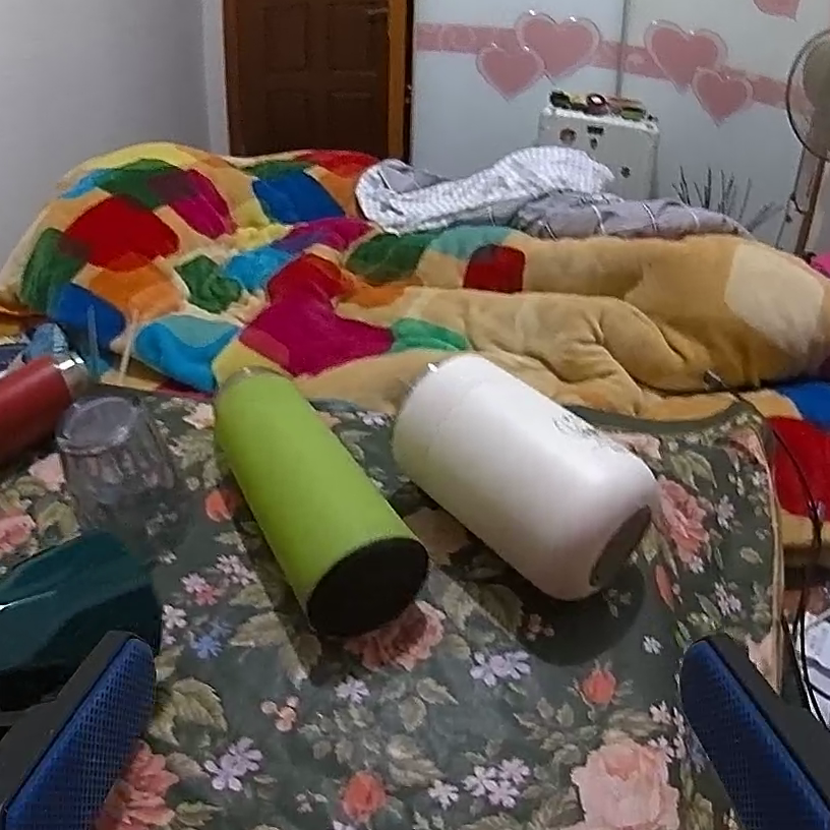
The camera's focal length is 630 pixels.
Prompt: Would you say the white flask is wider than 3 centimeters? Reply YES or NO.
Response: YES

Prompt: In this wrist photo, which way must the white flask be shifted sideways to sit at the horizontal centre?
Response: left

